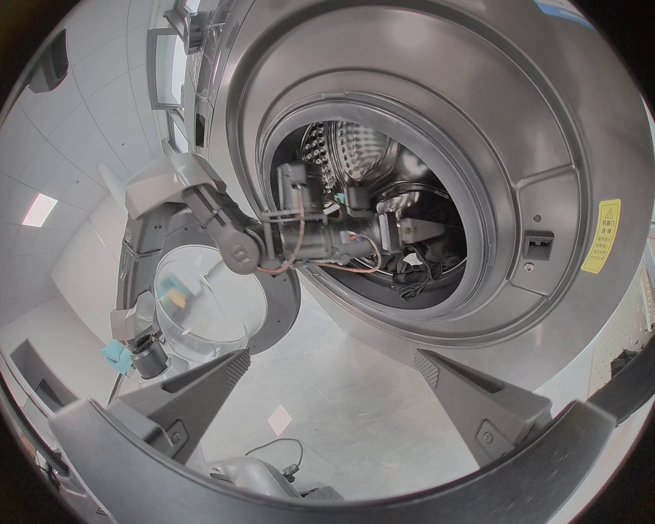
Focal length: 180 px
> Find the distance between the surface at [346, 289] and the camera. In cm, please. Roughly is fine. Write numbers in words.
thirty-five centimetres
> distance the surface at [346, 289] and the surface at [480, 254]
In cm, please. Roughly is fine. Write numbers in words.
twenty-six centimetres
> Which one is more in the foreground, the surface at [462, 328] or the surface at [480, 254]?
the surface at [480, 254]
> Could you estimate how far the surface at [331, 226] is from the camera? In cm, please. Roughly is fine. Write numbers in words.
twenty-one centimetres
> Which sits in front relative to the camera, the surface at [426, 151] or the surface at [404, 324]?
the surface at [426, 151]
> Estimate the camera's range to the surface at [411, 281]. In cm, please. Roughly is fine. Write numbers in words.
twenty-nine centimetres
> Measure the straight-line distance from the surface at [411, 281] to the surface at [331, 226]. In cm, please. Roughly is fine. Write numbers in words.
eighteen centimetres
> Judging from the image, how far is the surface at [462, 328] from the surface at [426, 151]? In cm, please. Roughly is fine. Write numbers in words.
twenty-one centimetres
